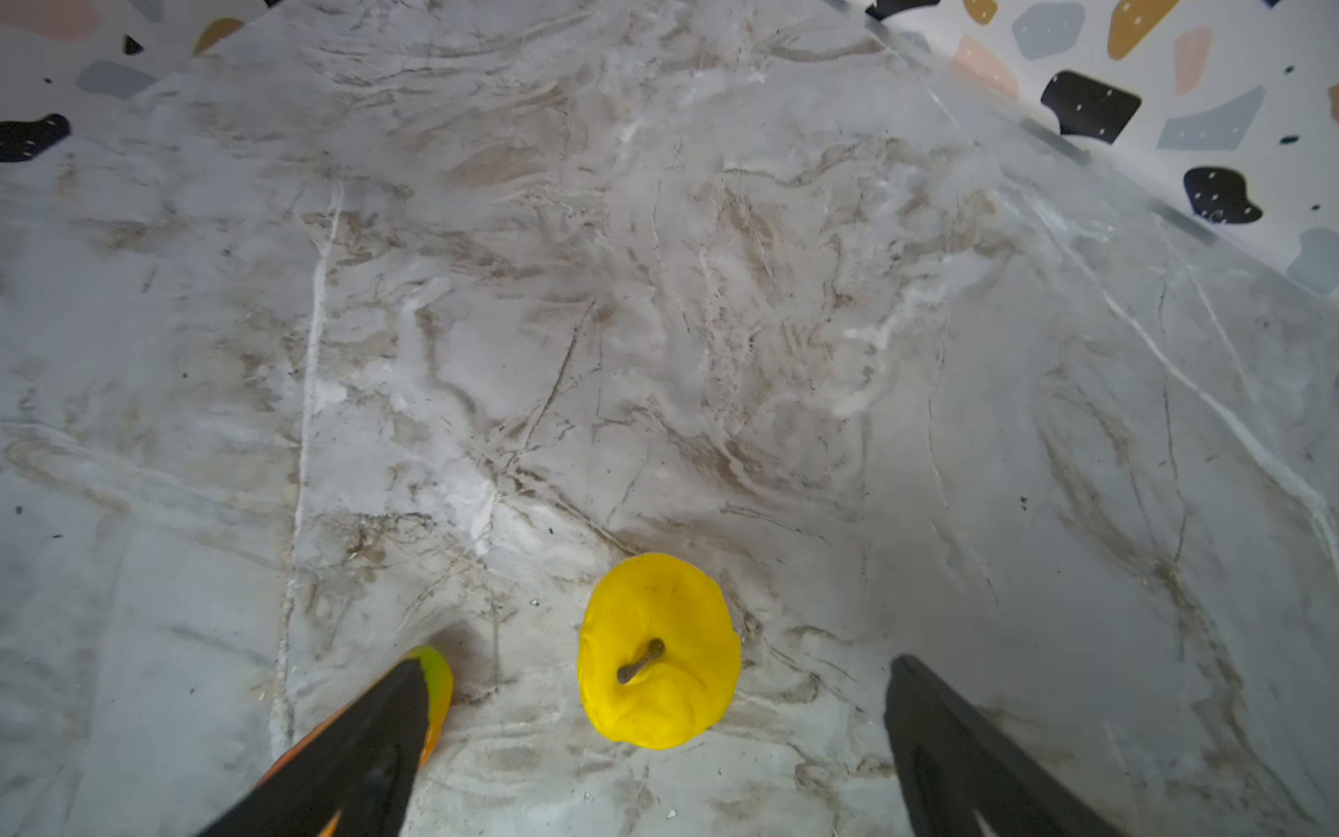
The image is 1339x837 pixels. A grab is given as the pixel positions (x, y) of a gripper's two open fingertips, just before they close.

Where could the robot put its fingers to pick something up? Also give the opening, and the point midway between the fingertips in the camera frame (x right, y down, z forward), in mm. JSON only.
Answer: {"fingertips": [[559, 665], [752, 614]], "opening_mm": 82, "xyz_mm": [-1, 87, 194]}

